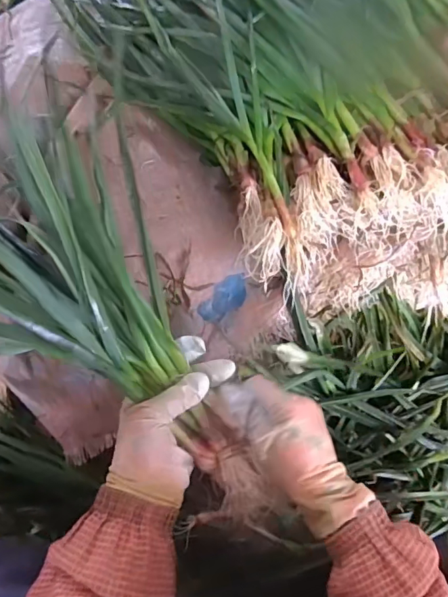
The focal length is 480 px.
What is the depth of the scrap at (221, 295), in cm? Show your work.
Edges: (198, 314), (245, 278)
Actual size ≈ 6.5 cm
Size in pixels = √((245 - 198)² + (314 - 278)²) = 59 px
Distance = focal length × actual size / size in pixels = 480 × 6.5 / 59 = 52.9 cm
